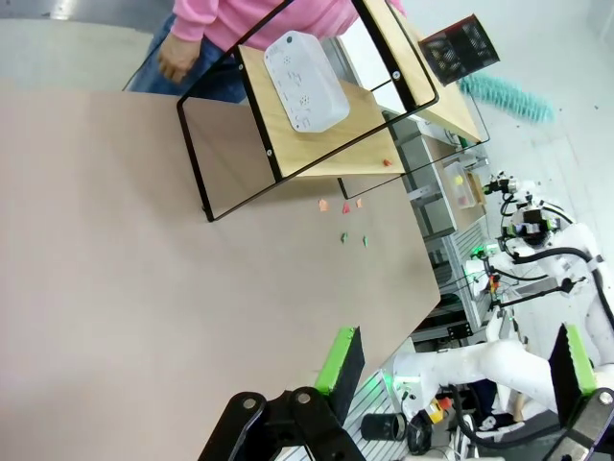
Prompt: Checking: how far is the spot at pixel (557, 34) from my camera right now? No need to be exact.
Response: 71 in.

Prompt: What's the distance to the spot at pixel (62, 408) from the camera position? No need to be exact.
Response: 11 in.

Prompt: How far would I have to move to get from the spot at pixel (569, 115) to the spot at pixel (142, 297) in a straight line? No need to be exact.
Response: 109 in.

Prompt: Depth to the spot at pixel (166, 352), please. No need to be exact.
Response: 17 in.

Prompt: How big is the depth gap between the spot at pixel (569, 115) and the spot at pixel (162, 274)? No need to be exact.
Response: 57 in.

